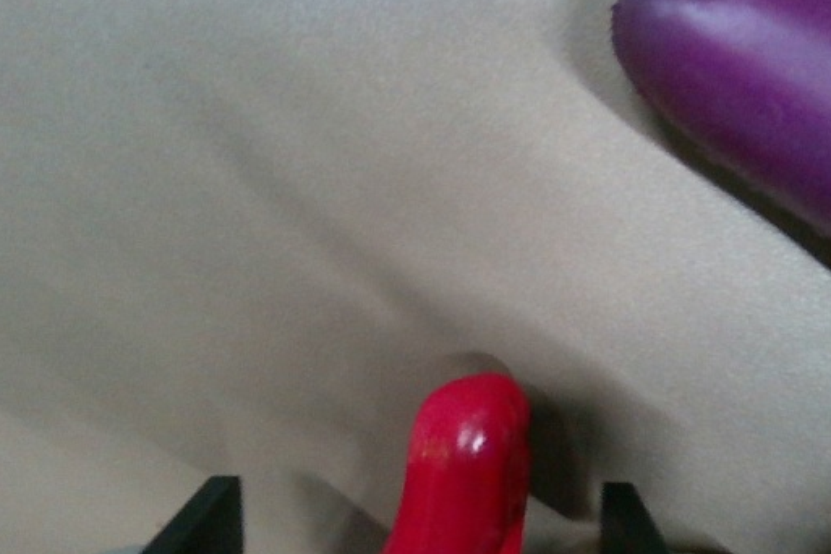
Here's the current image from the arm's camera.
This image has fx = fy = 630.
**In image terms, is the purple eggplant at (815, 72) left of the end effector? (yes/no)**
No.

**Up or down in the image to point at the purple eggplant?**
Up.

